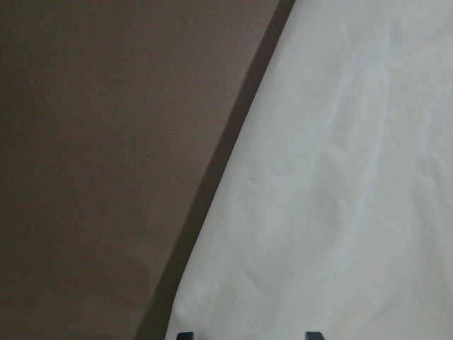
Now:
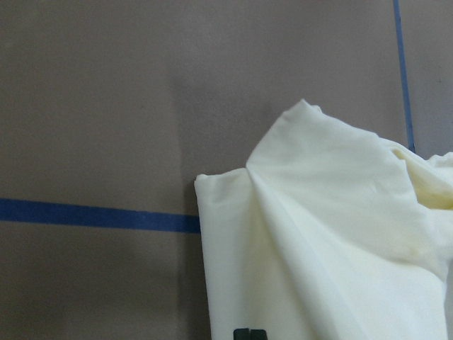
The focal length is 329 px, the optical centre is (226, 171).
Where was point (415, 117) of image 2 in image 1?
out of view
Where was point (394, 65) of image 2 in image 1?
out of view
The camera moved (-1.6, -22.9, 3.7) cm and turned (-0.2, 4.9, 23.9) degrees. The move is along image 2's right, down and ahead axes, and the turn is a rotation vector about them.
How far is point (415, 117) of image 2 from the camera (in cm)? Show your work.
In image 1: out of view, so can't triangulate
Depth: about 34.0 cm
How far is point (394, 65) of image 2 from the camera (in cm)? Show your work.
In image 1: out of view, so can't triangulate
Depth: about 33.9 cm
